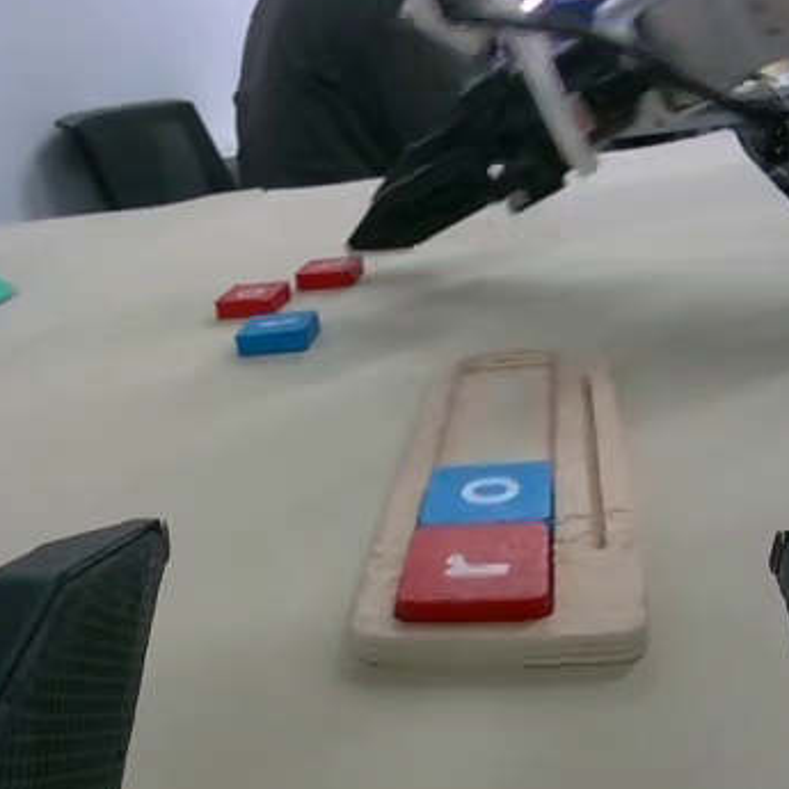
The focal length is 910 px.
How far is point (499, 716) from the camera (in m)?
0.163
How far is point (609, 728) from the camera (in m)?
0.157
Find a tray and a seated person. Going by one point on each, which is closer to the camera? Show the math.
Tray: pixel (598, 582), depth ≈ 18.3 cm
Seated person: pixel (348, 72), depth ≈ 94.5 cm
Compare the depths: 18.3 < 94.5
Closer to the camera: tray
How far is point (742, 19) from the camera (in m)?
0.313
